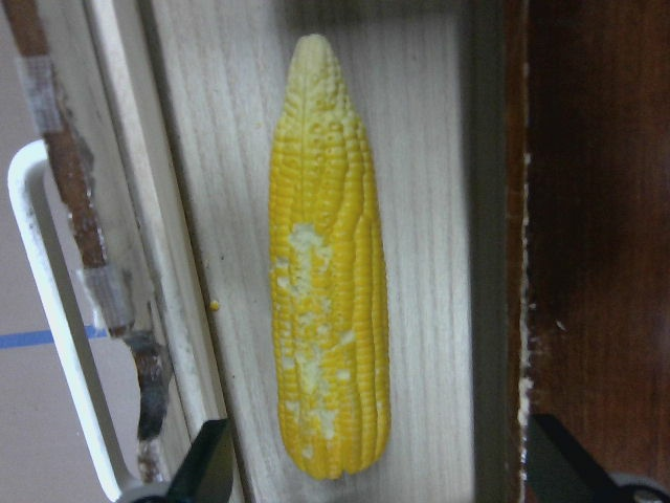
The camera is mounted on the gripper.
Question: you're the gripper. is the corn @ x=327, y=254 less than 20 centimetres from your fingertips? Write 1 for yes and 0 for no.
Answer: 1

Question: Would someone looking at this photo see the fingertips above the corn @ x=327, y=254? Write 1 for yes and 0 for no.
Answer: 0

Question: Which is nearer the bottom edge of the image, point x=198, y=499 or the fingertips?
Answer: point x=198, y=499

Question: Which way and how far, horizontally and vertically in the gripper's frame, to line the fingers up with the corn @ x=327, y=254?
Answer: left by 1.7 centimetres, up by 5.4 centimetres

